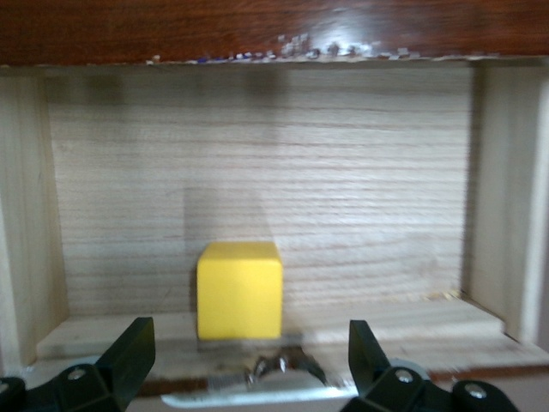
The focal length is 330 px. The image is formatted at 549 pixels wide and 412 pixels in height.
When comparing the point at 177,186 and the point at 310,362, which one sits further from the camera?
the point at 177,186

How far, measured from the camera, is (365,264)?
250 mm

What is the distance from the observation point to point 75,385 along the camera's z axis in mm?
100

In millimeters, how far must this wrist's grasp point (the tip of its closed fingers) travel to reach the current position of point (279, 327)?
40

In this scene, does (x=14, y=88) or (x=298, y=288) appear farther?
(x=298, y=288)

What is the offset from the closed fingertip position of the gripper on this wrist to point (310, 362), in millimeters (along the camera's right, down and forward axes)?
(31, 33, 33)

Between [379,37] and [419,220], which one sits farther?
[419,220]

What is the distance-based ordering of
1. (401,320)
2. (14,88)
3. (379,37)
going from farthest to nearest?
(401,320)
(14,88)
(379,37)

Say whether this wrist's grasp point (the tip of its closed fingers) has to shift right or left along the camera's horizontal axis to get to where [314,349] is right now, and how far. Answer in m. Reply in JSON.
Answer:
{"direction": "right", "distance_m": 0.034}

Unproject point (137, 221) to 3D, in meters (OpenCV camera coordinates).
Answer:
(-0.098, 0.010, 0.233)

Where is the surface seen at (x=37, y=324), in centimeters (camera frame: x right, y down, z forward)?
(-14.8, 7.2, 20.3)

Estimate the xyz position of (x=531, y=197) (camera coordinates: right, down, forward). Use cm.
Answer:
(15.7, -0.6, 20.2)

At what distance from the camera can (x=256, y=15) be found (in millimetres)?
143

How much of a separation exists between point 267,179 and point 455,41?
0.136 metres

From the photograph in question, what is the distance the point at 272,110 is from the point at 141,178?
10.3 centimetres

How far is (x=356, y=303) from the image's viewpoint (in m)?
0.253

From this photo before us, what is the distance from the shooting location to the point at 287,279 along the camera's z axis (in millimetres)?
247

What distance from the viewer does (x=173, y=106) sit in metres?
0.226

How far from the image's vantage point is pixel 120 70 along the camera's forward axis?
0.220 m

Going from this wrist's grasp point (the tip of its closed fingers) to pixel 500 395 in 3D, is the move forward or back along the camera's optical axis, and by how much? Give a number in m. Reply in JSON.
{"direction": "back", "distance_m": 0.069}

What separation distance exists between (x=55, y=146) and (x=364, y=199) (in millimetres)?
218

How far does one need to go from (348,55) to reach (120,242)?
0.625 feet

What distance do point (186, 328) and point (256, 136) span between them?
140 mm

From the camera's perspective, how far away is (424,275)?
0.255 m

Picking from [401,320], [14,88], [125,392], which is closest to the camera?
[125,392]

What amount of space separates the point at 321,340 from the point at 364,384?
0.308ft

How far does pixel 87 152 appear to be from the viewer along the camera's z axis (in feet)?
0.736
